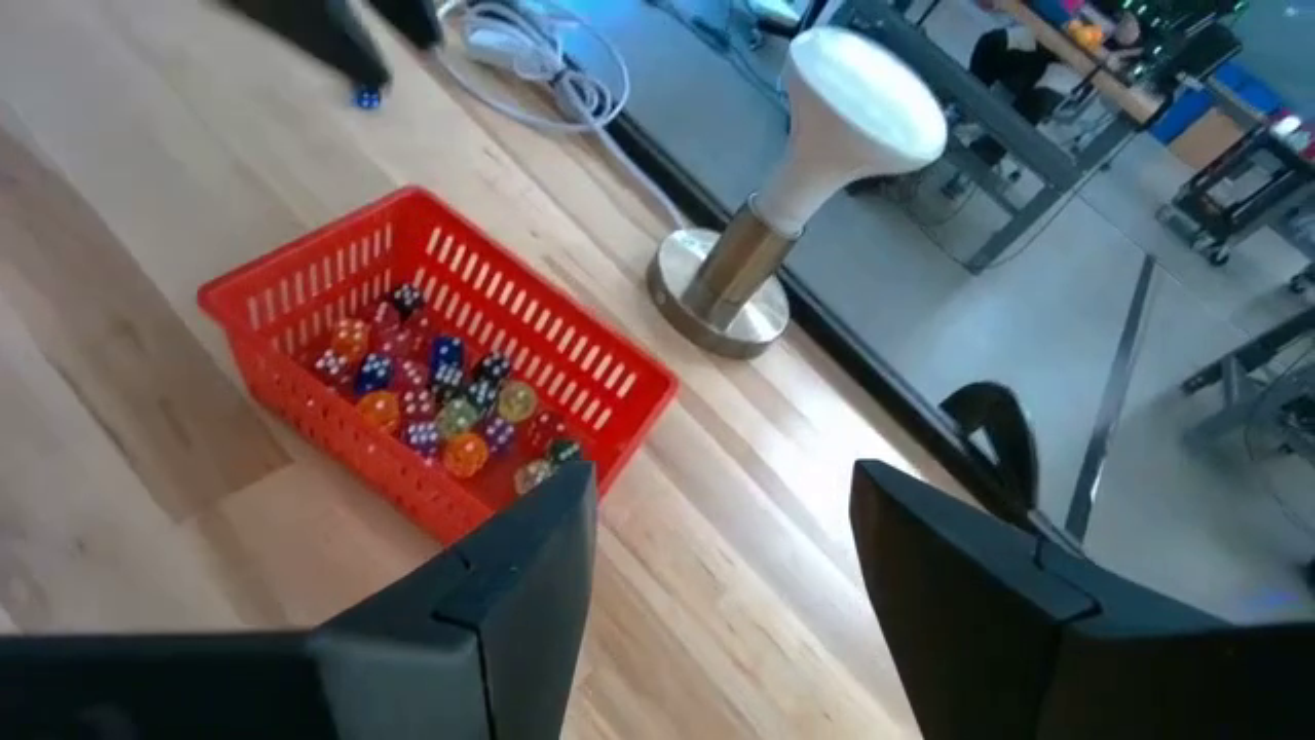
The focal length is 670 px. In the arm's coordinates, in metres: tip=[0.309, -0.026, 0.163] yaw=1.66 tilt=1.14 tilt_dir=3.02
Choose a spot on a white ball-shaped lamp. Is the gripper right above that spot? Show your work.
White ball-shaped lamp: at (822, 165)
Spot straight below the gripper: (492, 736)
Gap right in the picture ~ 0.100 m
Gap up in the picture ~ 0.251 m
Picture right, in the arm's axes = (cos(yaw), sin(yaw)) = (cos(1.66), sin(1.66)) = (-0.089, 0.996)
Picture up, in the arm's axes = (-sin(yaw), cos(yaw)) = (-0.996, -0.089)
Move = gap right * picture right + gap up * picture up = 0.100 * (-0.089, 0.996) + 0.251 * (-0.996, -0.089) = (-0.259, 0.077) m
Goal = tip + move = (0.309, -0.026) + (-0.259, 0.077) = (0.050, 0.051) m
Length of the move = sqrt((-0.259)**2 + 0.077**2) = 0.270 m
Lined up (within 0.02 m)? 0.270 >= 0.02, so no
